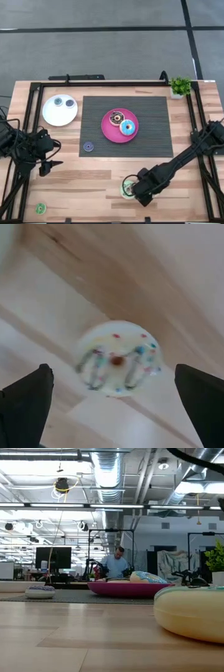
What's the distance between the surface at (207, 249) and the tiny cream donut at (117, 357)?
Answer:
The direct distance between the surface at (207, 249) and the tiny cream donut at (117, 357) works out to 6.6 cm.
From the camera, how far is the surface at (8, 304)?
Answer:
The surface at (8, 304) sits 10.8 cm from the camera.
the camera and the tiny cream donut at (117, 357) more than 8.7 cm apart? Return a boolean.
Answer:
true
